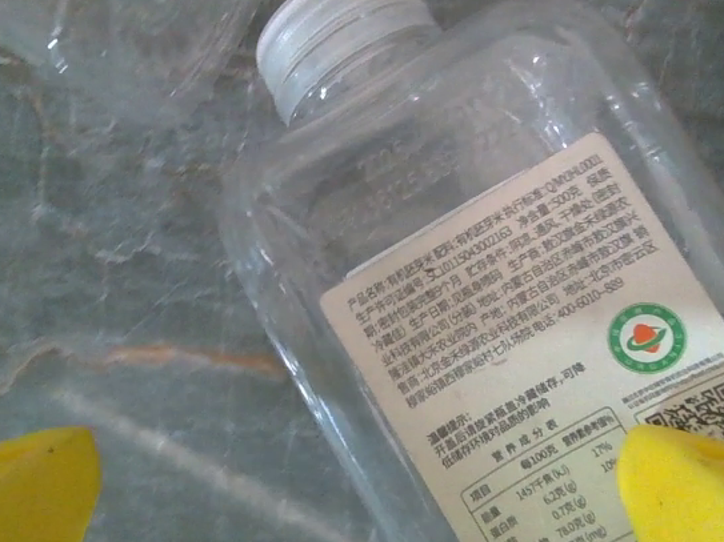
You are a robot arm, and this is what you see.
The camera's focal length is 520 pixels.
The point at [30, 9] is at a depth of 99 millimeters.
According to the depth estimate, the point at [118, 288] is 156 millimeters from the camera.
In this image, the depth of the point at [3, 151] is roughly 159 millimeters.
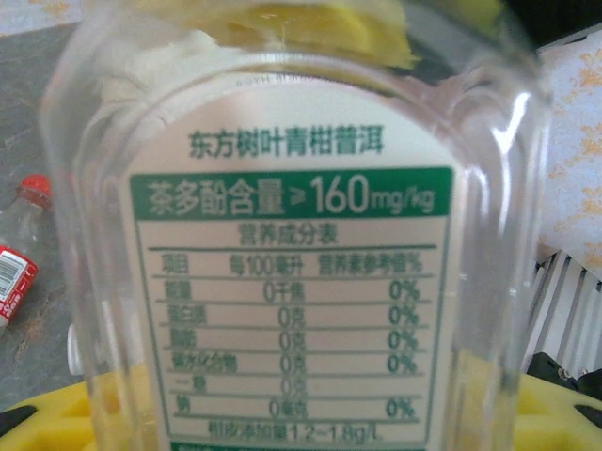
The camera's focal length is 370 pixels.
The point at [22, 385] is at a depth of 285 millimeters.
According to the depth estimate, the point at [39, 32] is 483 millimeters from the camera.
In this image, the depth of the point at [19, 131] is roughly 398 millimeters.
